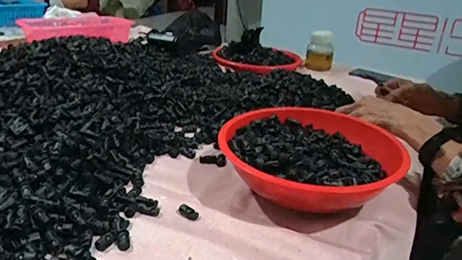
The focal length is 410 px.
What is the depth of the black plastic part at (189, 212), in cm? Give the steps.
Endpoints: (179, 206), (197, 218)
Physical size ~ 2.8 cm
Size in the image = sqrt((197 - 179)**2 + (218 - 206)**2) = 22 px
Depth = focal length * physical size / size in the image = 410 * 2.8 / 22 = 52.2 cm
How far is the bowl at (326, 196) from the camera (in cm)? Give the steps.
Endpoints: (221, 152), (408, 152)
Physical size ~ 26.3 cm
Size in the image = 408 - 221 = 187 px
Depth = focal length * physical size / size in the image = 410 * 26.3 / 187 = 57.7 cm
